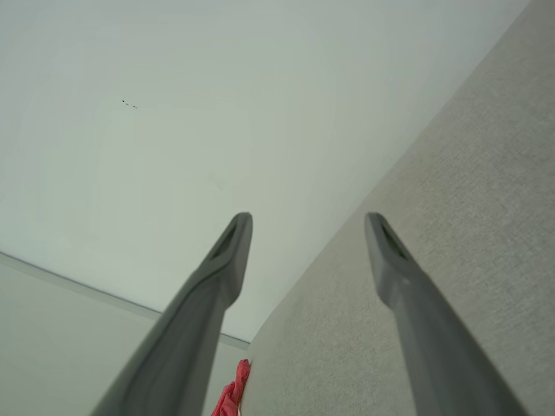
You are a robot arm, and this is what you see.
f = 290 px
**Question:** What's the camera-distance offset of the point at [92, 284] beyond the point at [294, 396], in millimetres?
**Answer:** About 730 mm

**Question:** Between the point at [333, 109] and the point at [294, 396], how far is it, in millimetres?
**Answer:** About 507 mm

**Question:** Need depth of the point at [183, 68] from the camera. (in millimetres)
**Answer:** About 590 mm

**Question:** What's the depth to the point at [552, 387], in millimetres?
**Answer:** About 128 mm

**Question:** What distance separates the point at [202, 108] from the camera, in millimetres?
**Answer:** About 629 mm

**Question:** Looking at this photo, is the point at [333, 109] or the point at [393, 290] farther from where the picture was taken?
**Answer:** The point at [333, 109]

**Question:** What is the true 3D distance from the point at [202, 108] to the point at [183, 68], in millimetres?
**Answer:** About 84 mm

**Question:** If you stretched a string from the point at [92, 284] straight to the point at [393, 290], how long would it be, in millimetres?
**Answer:** About 1280 mm

